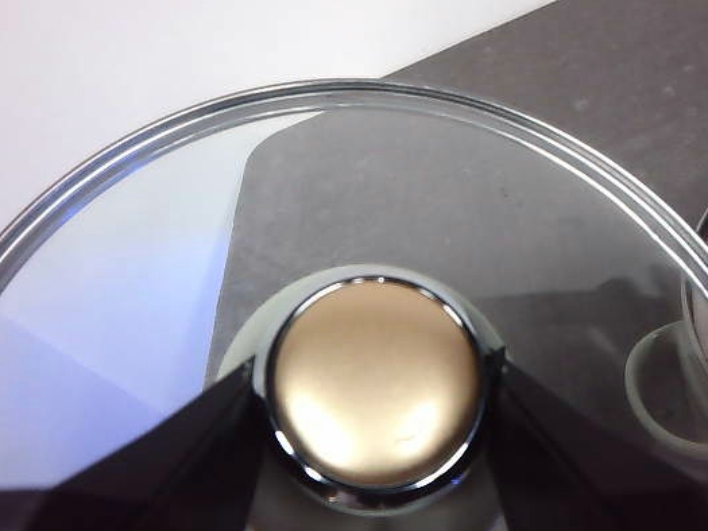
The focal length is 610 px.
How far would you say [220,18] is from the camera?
732 millimetres

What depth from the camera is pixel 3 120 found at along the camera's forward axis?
0.80 metres

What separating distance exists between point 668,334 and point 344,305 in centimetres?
28.7

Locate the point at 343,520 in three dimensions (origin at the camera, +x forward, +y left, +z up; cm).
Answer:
(11.3, 0.2, -4.6)

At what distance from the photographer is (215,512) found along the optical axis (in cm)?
9.9

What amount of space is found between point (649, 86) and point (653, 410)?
395 millimetres

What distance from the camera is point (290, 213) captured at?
76.7 cm

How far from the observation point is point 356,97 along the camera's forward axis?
189mm

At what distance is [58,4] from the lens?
2.250 ft

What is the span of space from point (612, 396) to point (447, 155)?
346 mm

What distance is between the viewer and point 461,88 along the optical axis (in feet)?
2.45

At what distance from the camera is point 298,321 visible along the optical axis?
0.370ft

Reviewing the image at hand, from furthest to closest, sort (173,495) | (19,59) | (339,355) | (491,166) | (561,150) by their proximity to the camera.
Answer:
(19,59) → (491,166) → (561,150) → (339,355) → (173,495)

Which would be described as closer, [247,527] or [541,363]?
[247,527]

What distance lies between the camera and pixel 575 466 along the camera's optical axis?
0.08m

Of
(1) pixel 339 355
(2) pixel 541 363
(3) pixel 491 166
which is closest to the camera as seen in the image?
(1) pixel 339 355

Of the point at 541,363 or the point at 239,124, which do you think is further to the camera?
the point at 541,363

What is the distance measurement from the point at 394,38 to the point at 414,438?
73.8cm

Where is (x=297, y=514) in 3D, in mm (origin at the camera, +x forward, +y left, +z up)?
(115, 10, -46)

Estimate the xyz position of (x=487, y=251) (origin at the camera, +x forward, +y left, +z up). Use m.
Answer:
(0.573, -0.126, 0.013)

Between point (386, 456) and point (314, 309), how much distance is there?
2.9cm

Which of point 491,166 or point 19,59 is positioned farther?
point 19,59
